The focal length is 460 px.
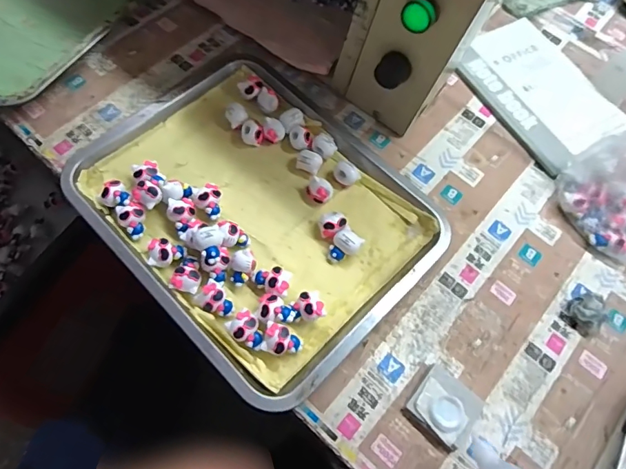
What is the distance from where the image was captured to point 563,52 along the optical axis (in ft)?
2.018

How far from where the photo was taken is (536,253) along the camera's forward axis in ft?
1.618

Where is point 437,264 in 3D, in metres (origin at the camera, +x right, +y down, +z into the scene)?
(0.116, 0.028, 0.460)

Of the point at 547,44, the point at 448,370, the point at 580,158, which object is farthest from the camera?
the point at 547,44

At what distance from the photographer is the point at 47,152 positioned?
43.5 cm

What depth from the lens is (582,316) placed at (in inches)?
18.10

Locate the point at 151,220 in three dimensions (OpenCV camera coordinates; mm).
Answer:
(-151, -14, 415)

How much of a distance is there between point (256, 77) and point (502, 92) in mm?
288

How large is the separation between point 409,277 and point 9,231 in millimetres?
544

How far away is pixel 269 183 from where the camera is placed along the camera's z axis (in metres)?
0.468

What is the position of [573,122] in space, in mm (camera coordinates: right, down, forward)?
(288, -127, 561)

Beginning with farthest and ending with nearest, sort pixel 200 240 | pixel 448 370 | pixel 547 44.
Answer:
pixel 547 44, pixel 448 370, pixel 200 240

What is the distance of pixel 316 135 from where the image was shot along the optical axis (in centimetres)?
48.1

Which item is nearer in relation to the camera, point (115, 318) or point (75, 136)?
point (75, 136)

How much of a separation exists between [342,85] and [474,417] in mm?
350

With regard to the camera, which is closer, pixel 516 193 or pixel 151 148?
pixel 151 148

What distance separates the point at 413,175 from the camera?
50.4 cm

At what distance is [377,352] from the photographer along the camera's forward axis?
41.7 cm

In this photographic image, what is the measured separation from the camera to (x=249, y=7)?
1.803 ft

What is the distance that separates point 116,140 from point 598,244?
0.491 meters

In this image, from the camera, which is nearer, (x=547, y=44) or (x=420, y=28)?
(x=420, y=28)

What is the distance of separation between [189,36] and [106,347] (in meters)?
0.430

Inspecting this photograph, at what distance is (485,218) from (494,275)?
61 mm
